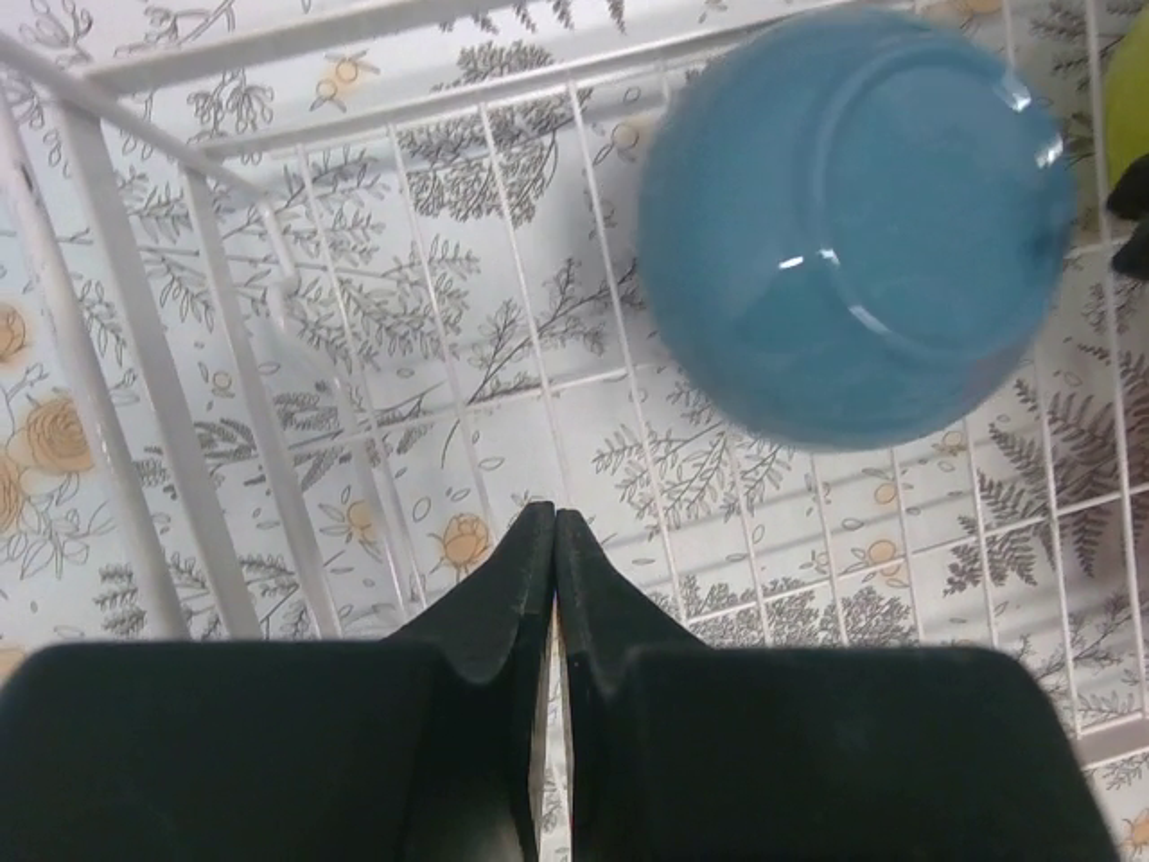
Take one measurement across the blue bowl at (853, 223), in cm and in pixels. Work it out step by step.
Real span: about 10.4 cm
Edges: (645, 164), (1053, 296)
Apparent span = sqrt((1053 - 645)^2 + (296 - 164)^2) = 429 px
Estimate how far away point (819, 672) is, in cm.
3.3
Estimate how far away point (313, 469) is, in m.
0.252
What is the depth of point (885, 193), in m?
0.152
